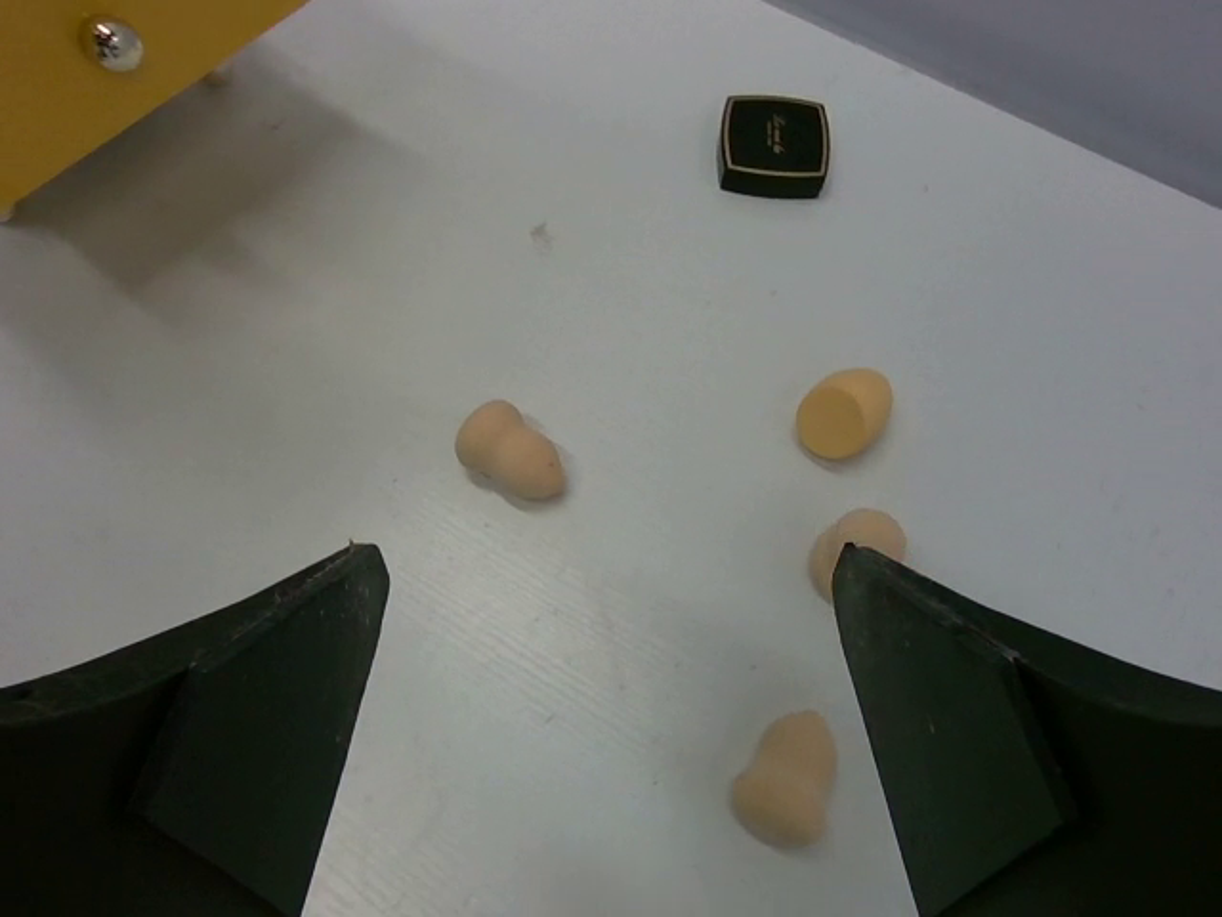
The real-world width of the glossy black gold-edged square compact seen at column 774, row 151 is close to 68 mm.
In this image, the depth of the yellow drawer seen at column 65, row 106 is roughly 322 mm.
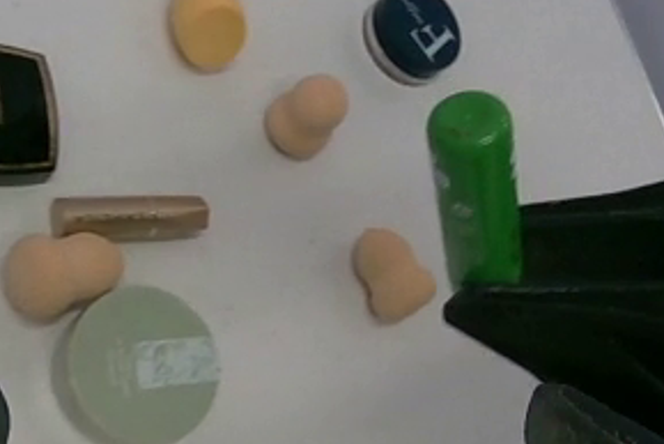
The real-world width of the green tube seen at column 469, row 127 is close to 17 mm.
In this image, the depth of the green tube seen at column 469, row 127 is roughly 183 mm.
